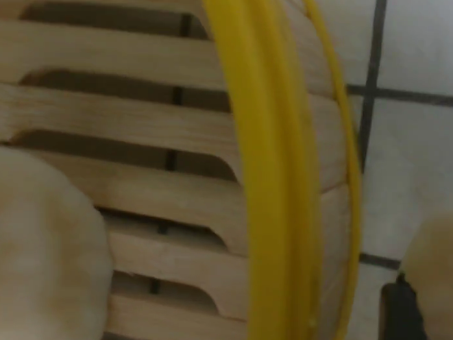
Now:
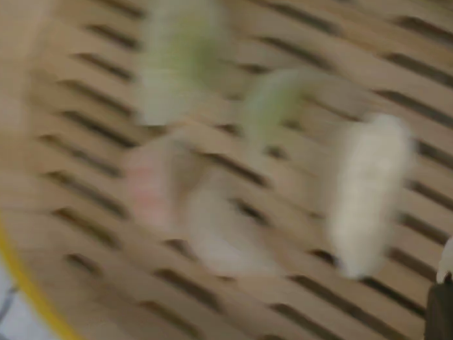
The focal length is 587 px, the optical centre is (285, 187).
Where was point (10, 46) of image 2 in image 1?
out of view
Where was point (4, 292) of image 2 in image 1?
out of view
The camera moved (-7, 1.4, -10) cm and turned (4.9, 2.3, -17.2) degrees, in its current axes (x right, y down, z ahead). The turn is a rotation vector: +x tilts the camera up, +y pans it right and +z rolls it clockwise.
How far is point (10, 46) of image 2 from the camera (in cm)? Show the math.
Match in image 1: out of view, so can't triangulate
Depth by eye ≈ 28.8 cm
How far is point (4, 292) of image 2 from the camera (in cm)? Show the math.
Match in image 1: out of view, so can't triangulate
Depth by eye ≈ 29.3 cm
